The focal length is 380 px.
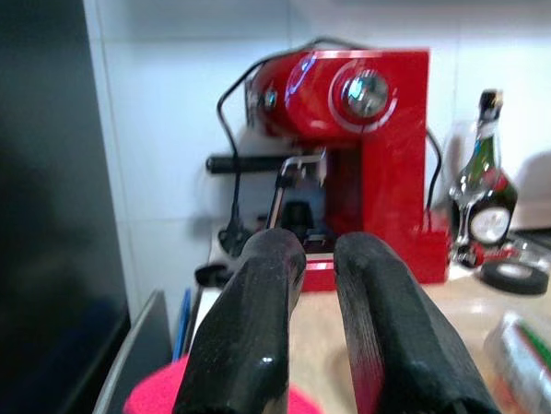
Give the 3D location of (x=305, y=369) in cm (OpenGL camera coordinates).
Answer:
(2.4, -13.1, -29.9)

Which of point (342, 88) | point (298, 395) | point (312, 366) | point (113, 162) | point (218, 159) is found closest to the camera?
point (298, 395)

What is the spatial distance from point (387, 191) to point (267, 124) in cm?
16.4

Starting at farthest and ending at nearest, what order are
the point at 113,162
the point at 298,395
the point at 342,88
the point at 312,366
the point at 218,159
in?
the point at 113,162 > the point at 218,159 > the point at 342,88 > the point at 312,366 > the point at 298,395

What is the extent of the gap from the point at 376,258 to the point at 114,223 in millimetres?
558

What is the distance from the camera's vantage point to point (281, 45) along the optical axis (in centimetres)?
58.6

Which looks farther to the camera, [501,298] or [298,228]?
[298,228]

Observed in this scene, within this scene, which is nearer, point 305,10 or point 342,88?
point 342,88

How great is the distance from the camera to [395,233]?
44.7 centimetres

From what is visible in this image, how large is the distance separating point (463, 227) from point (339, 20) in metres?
0.373

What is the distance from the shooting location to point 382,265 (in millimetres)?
74

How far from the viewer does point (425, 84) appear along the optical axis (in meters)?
0.410

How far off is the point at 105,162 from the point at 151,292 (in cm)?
24.2

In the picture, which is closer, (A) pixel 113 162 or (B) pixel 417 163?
(B) pixel 417 163

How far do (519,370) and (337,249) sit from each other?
15.1 centimetres

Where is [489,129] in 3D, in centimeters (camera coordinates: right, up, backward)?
(32.4, 11.7, -55.4)

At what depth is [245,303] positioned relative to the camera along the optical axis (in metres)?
0.064

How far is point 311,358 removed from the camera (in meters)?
0.314

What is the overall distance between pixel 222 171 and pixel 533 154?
0.570 metres

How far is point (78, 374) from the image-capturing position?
39.9 cm

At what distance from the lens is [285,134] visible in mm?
437

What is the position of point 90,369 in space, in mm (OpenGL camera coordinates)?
(-214, -188, -433)

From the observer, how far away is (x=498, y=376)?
19.6cm
